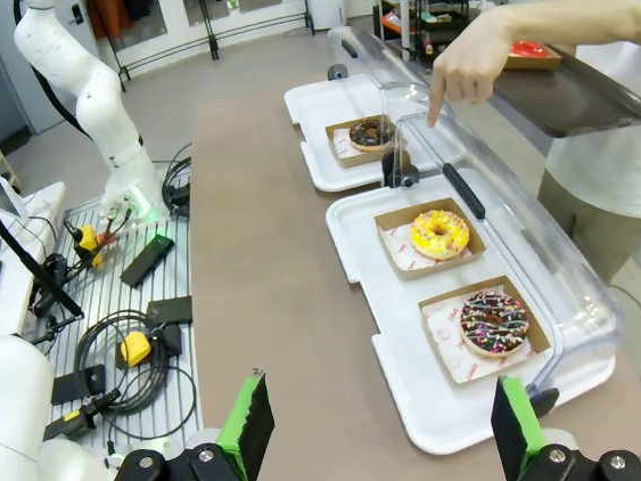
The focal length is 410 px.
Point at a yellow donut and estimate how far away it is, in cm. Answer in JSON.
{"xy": [438, 234], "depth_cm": 65.4}
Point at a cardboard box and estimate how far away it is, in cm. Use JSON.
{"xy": [411, 263], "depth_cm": 63.3}
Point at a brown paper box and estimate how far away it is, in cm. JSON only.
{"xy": [391, 220], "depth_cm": 68.3}
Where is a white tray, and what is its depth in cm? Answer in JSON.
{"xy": [446, 416], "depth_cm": 48.3}
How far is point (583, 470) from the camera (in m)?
0.09
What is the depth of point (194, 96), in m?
2.91
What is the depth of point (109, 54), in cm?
318.4
